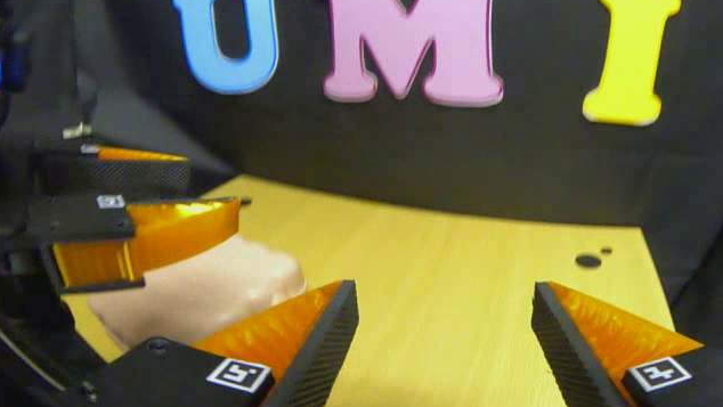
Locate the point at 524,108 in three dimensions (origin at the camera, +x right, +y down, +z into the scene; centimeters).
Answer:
(30.2, -19.5, 60.8)

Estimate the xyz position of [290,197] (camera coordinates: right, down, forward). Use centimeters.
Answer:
(-19.8, -1.2, 100.1)

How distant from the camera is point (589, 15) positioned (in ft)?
1.49

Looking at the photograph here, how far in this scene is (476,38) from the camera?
0.56 m

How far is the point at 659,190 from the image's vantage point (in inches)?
23.16

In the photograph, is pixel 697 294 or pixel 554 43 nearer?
pixel 554 43

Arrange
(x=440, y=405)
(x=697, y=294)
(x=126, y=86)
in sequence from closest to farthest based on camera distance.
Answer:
(x=440, y=405) < (x=697, y=294) < (x=126, y=86)

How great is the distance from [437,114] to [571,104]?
0.27 m

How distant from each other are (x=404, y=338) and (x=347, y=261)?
24.0cm

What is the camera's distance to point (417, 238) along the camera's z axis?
0.79 meters

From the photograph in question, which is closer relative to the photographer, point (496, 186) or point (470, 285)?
point (470, 285)

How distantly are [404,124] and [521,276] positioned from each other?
0.42m

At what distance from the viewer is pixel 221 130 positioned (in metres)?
0.94

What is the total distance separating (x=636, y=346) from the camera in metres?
0.08

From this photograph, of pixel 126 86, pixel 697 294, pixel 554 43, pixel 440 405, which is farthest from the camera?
pixel 126 86

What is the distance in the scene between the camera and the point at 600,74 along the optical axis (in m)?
0.51

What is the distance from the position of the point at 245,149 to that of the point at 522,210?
2.394 feet

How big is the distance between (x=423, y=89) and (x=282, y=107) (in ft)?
1.14

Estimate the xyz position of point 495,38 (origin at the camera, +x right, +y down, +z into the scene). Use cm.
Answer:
(23.1, -32.8, 54.8)

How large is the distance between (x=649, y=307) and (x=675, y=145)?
0.37 m

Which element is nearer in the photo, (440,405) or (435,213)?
(440,405)

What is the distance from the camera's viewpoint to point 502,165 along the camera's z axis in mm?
703

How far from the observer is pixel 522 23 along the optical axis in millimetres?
513
